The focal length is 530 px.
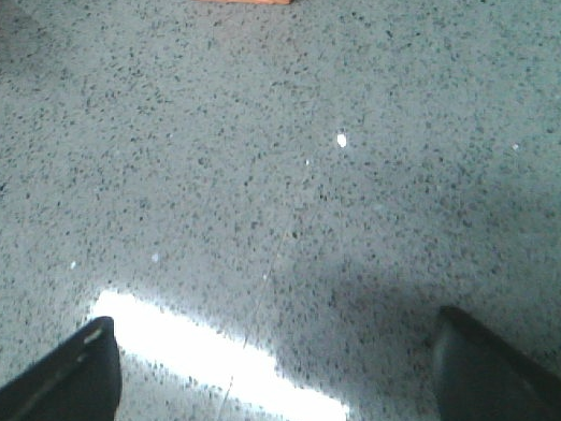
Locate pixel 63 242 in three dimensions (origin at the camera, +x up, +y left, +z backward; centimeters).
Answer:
(-1.7, 11.9, -29.1)

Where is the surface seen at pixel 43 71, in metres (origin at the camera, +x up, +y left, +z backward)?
(0.082, 0.140, -0.313)

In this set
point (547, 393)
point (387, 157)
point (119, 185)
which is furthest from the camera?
point (119, 185)

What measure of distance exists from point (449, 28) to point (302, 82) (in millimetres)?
80

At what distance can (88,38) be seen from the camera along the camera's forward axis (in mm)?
312

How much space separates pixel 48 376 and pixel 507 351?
7.8cm

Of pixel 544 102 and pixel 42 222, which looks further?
pixel 42 222

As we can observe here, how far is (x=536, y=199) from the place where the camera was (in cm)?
25.4

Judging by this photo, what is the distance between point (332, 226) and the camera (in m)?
0.27

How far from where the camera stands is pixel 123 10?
1.022 ft

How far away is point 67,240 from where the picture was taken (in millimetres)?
291

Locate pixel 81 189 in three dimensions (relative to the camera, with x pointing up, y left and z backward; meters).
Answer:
(0.012, 0.111, -0.295)

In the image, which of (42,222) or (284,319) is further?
(42,222)

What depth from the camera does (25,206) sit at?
0.981ft

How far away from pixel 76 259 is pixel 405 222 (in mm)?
176

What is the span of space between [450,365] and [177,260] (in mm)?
194

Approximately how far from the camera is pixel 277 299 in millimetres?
266

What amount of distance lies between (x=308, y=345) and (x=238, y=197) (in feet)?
0.28

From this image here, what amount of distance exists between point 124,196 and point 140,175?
14mm

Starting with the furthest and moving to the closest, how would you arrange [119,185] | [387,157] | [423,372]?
[119,185] → [387,157] → [423,372]

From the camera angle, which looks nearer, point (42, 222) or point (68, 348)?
point (68, 348)

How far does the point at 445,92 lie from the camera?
10.64 inches

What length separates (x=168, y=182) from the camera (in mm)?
287
